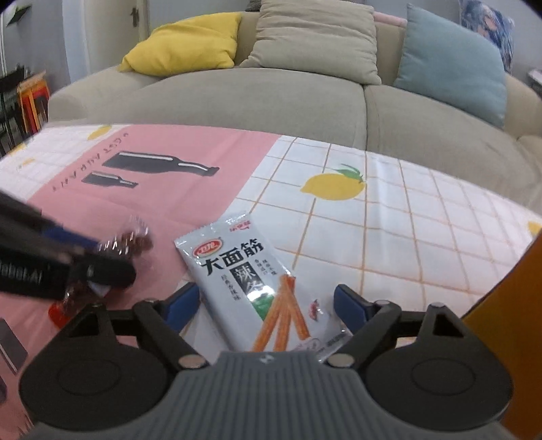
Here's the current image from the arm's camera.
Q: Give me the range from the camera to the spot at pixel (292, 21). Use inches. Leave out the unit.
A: 26.8
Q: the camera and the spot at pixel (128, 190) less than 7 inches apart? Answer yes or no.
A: No.
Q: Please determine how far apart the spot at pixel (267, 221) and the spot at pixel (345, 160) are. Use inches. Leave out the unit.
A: 6.0
